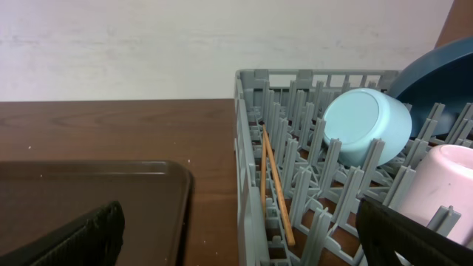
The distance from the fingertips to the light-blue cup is 28.6 centimeters.
